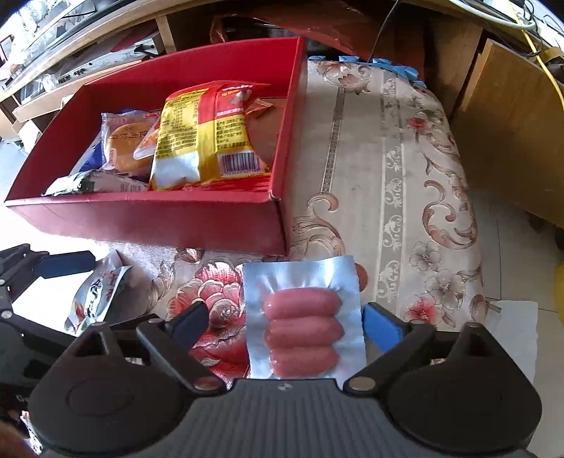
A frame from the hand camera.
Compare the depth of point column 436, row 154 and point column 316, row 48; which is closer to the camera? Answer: Point column 436, row 154
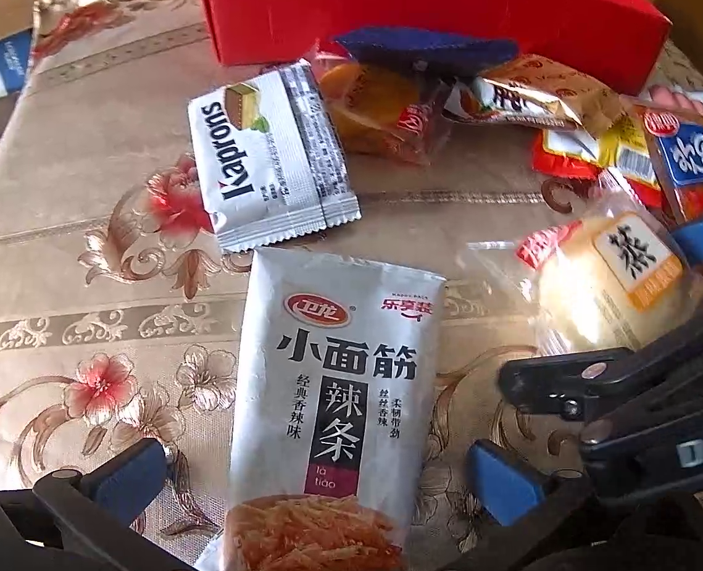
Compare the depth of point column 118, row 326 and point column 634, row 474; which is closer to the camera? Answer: Point column 634, row 474
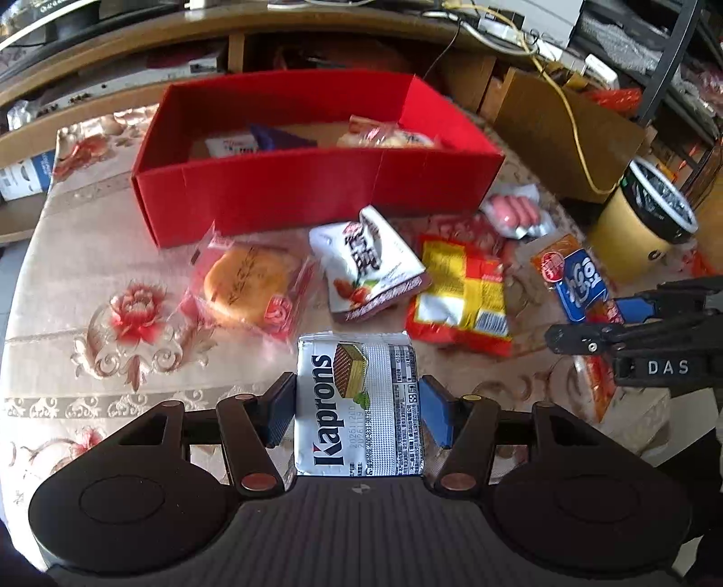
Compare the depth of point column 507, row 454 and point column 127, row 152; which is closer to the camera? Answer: Point column 507, row 454
